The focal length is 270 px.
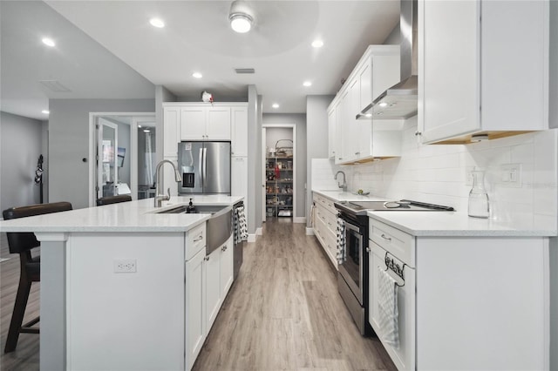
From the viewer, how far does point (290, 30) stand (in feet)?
9.71

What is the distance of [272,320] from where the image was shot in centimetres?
214

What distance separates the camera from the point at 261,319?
2.15 metres

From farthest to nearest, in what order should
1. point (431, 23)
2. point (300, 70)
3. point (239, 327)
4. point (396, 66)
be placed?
point (300, 70)
point (396, 66)
point (239, 327)
point (431, 23)

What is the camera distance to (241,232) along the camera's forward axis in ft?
9.35

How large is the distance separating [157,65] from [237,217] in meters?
2.83

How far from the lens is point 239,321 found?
6.95 ft

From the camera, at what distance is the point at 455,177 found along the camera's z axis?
191cm

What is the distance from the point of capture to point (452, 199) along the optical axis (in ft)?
6.32

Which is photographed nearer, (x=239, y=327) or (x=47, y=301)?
(x=47, y=301)

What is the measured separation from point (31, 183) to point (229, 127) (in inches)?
255

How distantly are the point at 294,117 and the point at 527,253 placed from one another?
6170mm

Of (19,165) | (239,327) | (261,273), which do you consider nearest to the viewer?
(239,327)

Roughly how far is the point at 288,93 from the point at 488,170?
419 centimetres

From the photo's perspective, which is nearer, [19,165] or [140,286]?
[140,286]

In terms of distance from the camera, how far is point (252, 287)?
9.09 ft

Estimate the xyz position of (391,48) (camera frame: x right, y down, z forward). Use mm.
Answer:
(1113, -1354, 2621)

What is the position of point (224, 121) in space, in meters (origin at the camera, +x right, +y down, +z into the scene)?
(-1.01, -1.18, 4.91)

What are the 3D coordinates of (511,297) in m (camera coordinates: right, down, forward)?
(1.09, 0.53, 1.25)

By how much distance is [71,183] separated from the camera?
5777mm

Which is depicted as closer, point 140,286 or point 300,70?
point 140,286

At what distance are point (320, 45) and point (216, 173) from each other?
8.82 ft

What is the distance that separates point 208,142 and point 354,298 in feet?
12.1
